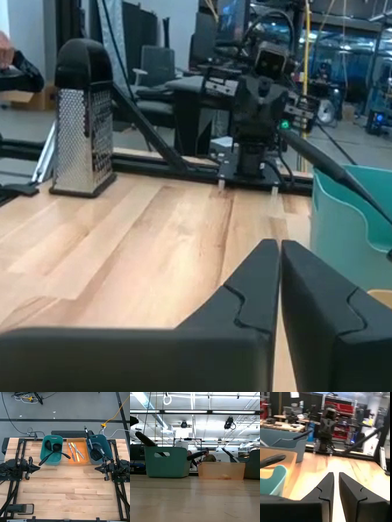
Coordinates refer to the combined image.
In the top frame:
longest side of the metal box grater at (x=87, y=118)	25 cm
